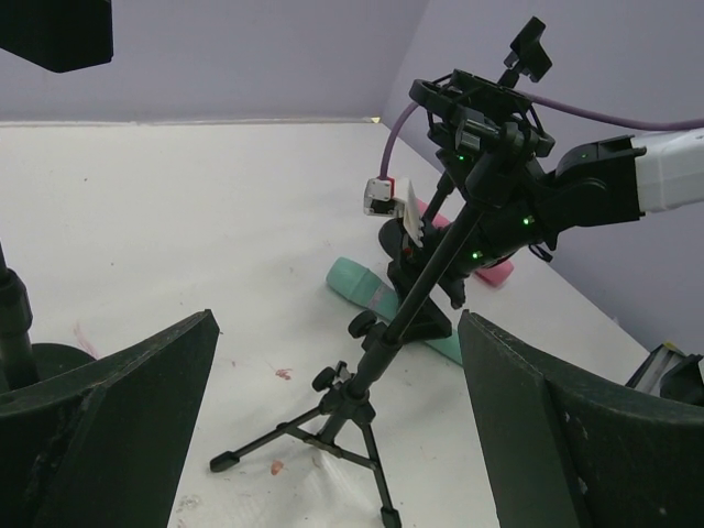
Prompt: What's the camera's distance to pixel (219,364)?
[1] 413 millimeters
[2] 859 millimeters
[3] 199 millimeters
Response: [1]

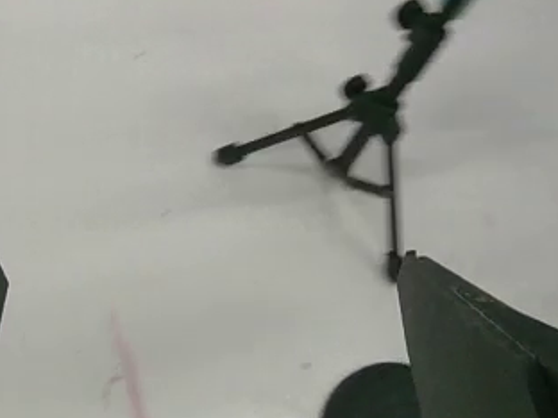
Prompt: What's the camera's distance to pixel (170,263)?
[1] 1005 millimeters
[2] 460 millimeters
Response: [2]

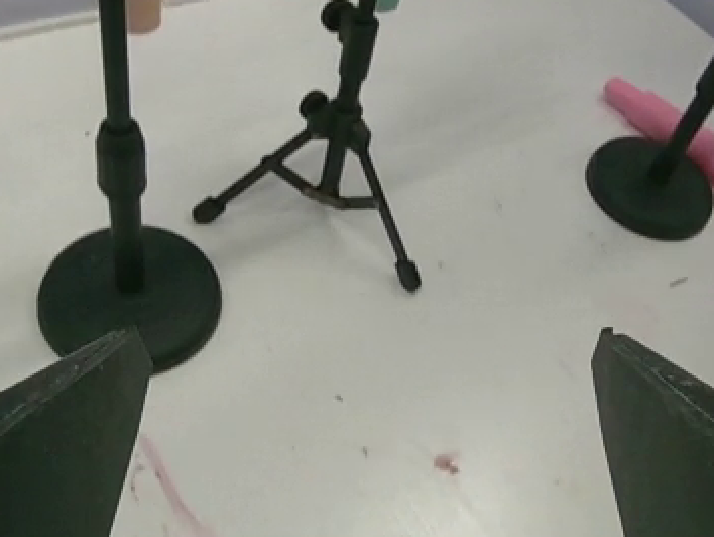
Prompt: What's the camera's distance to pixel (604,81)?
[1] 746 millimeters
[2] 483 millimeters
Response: [1]

